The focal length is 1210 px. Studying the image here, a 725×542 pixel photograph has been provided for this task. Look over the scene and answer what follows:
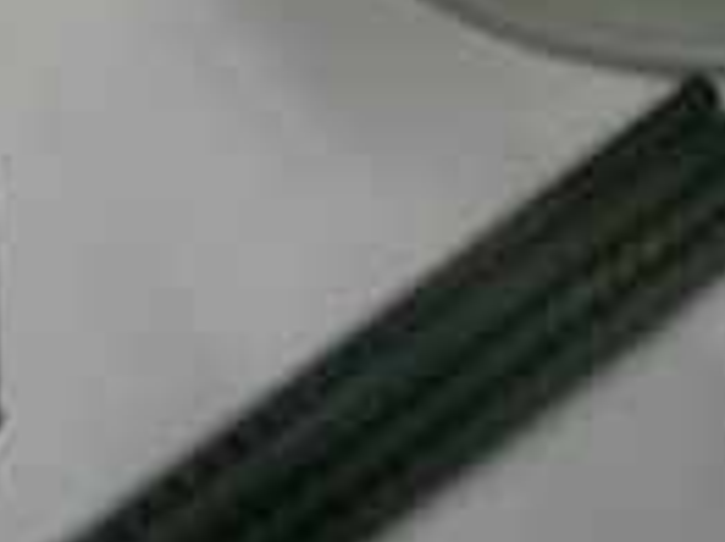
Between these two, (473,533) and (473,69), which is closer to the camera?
(473,533)

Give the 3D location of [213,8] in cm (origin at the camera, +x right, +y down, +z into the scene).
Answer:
(-2.6, -4.6, 20.5)

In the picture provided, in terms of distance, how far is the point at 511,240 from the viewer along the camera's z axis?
0.593 ft

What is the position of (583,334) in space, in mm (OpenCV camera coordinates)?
(31, 9, 175)

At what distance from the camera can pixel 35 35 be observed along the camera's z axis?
7.97 inches

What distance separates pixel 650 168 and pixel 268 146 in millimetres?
59

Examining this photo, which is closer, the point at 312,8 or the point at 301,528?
the point at 301,528

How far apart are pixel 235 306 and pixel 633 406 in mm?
58

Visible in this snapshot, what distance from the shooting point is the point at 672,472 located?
0.557 feet

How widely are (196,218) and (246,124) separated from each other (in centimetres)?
1.9

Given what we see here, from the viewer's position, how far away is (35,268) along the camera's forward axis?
0.598 feet

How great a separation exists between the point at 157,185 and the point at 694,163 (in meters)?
0.083

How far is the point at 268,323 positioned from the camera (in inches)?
7.03

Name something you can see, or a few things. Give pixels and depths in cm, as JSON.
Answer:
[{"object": "flat rail", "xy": [390, 417], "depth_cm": 16.9}]

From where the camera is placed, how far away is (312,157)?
192mm

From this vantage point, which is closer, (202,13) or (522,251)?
(522,251)

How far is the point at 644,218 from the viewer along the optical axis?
0.183 metres

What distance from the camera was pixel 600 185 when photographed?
7.28 inches
